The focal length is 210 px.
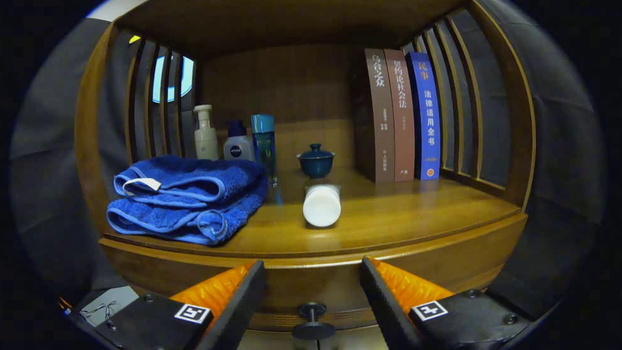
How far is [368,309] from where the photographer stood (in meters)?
0.142

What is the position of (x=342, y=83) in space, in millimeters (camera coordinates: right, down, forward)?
(76, -254, 451)

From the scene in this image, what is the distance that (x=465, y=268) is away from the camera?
14.4 cm

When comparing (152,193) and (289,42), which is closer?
(152,193)

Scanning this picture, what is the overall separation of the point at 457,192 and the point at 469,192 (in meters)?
0.020

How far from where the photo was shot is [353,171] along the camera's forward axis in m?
0.437

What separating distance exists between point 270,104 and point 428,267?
1.540ft

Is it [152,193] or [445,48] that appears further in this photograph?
[445,48]

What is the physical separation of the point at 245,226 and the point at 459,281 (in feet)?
0.799

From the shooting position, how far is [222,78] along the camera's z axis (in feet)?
1.425

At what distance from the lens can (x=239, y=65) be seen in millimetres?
428

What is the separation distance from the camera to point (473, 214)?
0.179 metres

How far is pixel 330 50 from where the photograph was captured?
1.399ft

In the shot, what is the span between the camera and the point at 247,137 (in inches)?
14.74

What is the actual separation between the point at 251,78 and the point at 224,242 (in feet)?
1.445

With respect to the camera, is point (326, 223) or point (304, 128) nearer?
point (326, 223)

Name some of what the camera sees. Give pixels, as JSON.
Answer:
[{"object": "drawer knob", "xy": [313, 320]}]

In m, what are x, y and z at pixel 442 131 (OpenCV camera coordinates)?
(0.246, -0.095, 0.326)
